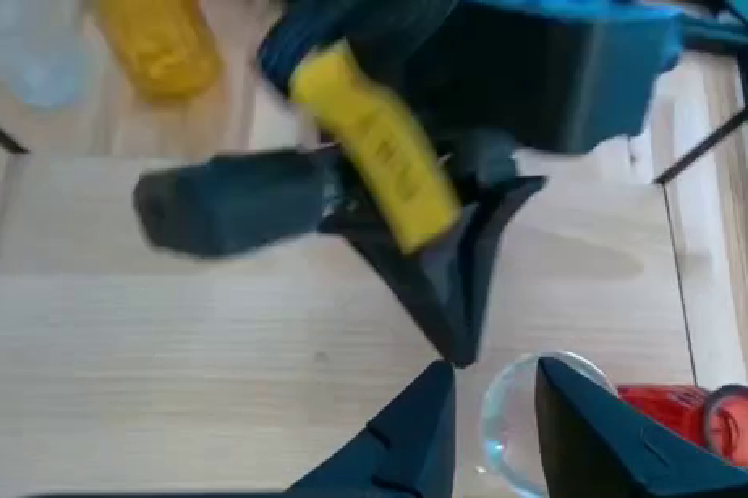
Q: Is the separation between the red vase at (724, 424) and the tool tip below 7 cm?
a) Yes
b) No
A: b)
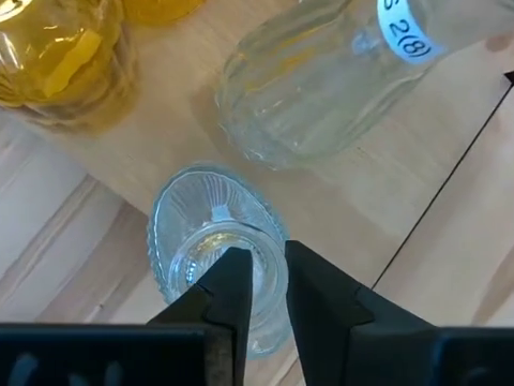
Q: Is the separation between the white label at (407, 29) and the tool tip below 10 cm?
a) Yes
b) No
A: a)
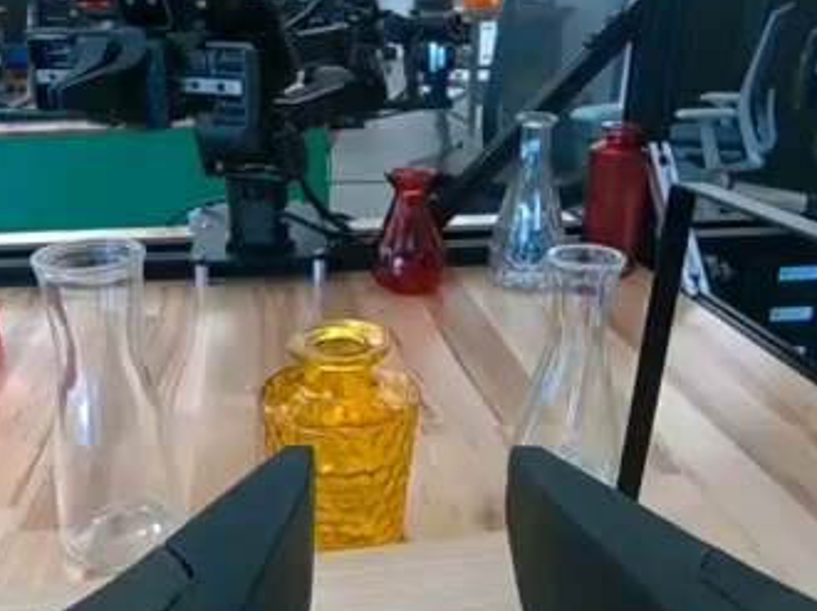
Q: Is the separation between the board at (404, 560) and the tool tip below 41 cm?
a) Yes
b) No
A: a)
